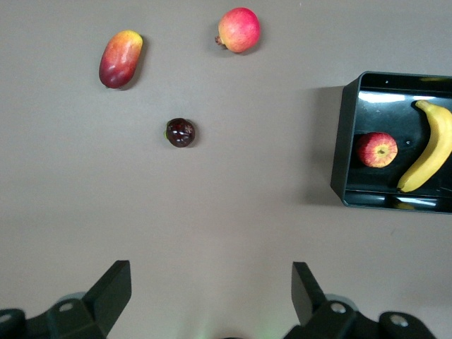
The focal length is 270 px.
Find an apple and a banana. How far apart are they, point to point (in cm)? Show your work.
Apple: pixel (377, 150), depth ≈ 52.2 cm
Banana: pixel (435, 155), depth ≈ 54.3 cm
Gap across the image ≈ 12.9 cm
Depth gap = 54.3 - 52.2 = 2.1 cm
Straight-line distance = √(gap across the image² + depth gap²) = √(12.9² + 2.1²) = 13.1 cm
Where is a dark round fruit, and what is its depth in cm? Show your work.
Position in the image: (179, 133)
Opposite edges: (169, 121), (190, 142)
Size in the image = √((190 - 169)² + (142 - 121)²) = 30 px
True size ≈ 6.1 cm
Depth = focal length · true size / size in the image = 270 · 6.1 / 30 = 54.9 cm
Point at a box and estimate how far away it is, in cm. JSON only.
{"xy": [378, 100], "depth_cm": 56.7}
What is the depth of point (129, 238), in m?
0.65
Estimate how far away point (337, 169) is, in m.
0.56
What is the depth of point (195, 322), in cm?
68.2
